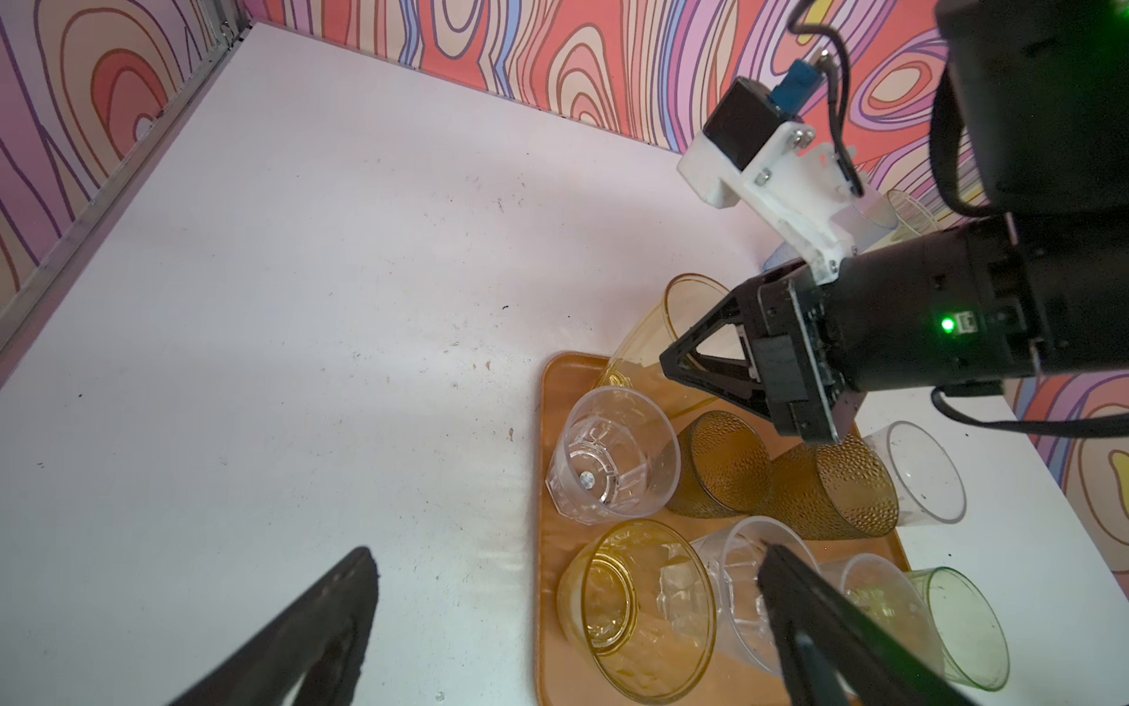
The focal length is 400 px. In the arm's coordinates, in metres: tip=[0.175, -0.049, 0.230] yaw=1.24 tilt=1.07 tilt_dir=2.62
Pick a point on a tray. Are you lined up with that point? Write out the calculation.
Tray: pixel (570, 680)
Going straight down, the gripper lands at: (455, 606)
Offset right in the picture ≈ 0.082 m
Offset up in the picture ≈ -0.041 m
Picture right, in the arm's axes = (cos(yaw), sin(yaw)) = (cos(1.24), sin(1.24)) = (0.325, 0.946)
Picture up, in the arm's axes = (-sin(yaw), cos(yaw)) = (-0.946, 0.325)
Move = offset right × picture right + offset up × picture up = 0.082 × (0.325, 0.946) + (-0.041) × (-0.946, 0.325) = (0.065, 0.064) m
Goal = tip + move = (0.175, -0.049) + (0.065, 0.064) = (0.240, 0.015) m
Distance to move = √(0.065² + 0.064²) = 0.091 m
Lined up (within 0.02 m)? 0.091 ≥ 0.02, so no
